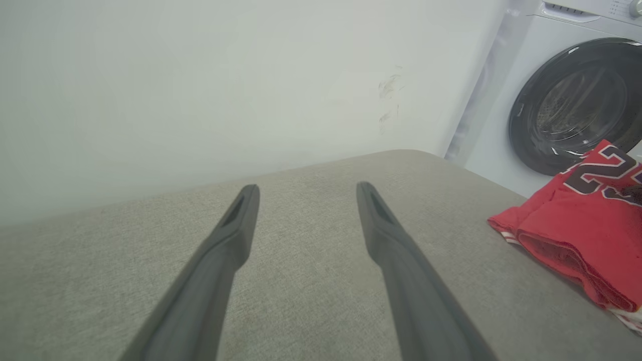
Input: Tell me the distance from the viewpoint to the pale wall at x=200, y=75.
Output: 434 mm.
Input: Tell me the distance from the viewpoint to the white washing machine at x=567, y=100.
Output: 780 mm.
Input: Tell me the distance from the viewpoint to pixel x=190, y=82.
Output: 429 mm.
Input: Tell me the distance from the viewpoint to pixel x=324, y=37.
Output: 541 mm.
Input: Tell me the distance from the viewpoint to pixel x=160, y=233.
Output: 249 mm.
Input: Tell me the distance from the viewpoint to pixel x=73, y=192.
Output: 395 mm.
